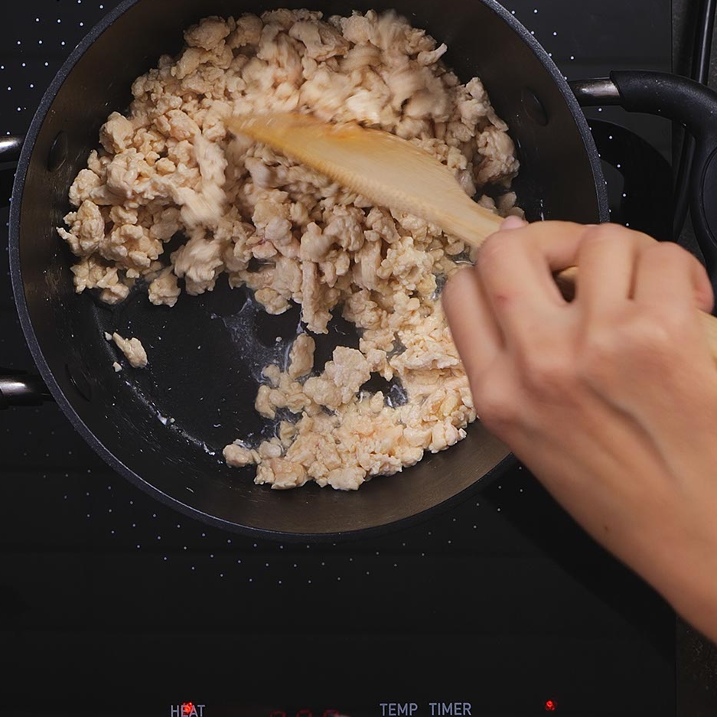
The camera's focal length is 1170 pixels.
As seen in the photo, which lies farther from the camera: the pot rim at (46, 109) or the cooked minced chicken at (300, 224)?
the cooked minced chicken
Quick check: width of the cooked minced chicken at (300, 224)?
about 19.4 cm
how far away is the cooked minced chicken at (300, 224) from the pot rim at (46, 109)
about 12.1 cm
